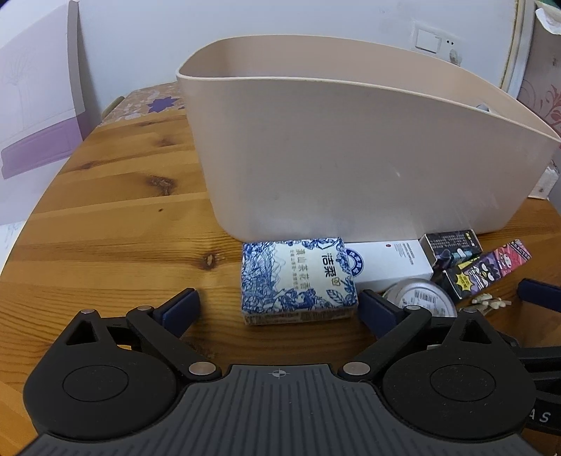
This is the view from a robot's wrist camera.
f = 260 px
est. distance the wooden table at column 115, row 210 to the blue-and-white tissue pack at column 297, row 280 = 18cm
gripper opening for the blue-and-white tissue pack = 6cm
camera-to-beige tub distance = 11cm
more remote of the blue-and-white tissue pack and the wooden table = The wooden table
